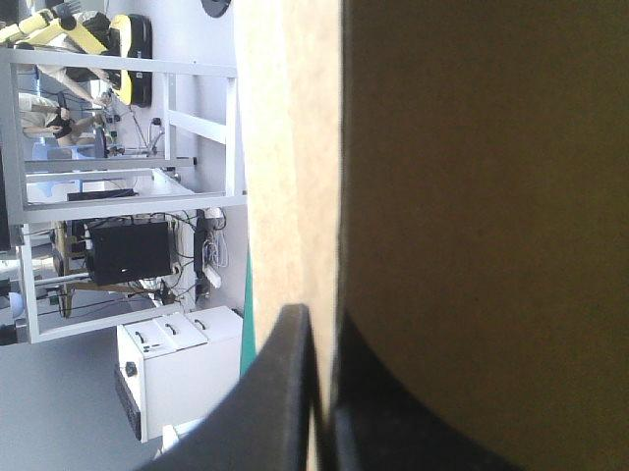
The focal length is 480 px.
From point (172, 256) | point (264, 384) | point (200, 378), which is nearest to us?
point (264, 384)

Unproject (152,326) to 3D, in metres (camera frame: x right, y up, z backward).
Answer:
(-0.750, -0.549, -2.323)

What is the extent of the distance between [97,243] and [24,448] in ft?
3.736

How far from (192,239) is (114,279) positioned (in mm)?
475

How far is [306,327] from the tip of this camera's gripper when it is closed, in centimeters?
1.9

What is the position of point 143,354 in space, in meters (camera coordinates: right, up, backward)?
(-0.691, -0.597, -2.030)

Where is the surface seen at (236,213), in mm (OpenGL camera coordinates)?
(-394, -11, -2575)

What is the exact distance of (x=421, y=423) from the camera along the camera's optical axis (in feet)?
0.225

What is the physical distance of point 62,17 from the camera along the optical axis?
3.197m

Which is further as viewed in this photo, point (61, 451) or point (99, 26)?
point (99, 26)

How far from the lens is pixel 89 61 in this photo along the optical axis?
1697 mm

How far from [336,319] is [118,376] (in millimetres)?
2454

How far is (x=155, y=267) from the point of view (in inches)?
114.77

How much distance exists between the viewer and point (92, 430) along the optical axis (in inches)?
109.45

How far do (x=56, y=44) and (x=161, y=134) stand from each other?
0.894 metres

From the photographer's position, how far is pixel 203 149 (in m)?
2.950

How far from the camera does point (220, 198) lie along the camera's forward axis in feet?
6.745

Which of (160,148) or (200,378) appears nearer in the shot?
(200,378)

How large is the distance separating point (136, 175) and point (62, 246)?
75.6cm

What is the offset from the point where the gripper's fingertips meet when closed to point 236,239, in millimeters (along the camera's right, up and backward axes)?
(-399, -122, -2476)

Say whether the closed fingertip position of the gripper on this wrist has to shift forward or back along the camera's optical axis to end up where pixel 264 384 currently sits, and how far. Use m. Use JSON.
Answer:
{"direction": "back", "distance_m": 0.039}

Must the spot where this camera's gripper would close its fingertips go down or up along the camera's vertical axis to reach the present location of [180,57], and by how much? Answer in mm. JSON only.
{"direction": "up", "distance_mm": 1015}

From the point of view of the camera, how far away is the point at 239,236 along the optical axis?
100.75 inches

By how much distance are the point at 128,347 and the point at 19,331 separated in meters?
0.743

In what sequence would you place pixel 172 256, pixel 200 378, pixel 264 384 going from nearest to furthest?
pixel 264 384
pixel 200 378
pixel 172 256

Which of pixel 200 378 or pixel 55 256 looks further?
pixel 55 256

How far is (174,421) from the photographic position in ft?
6.940
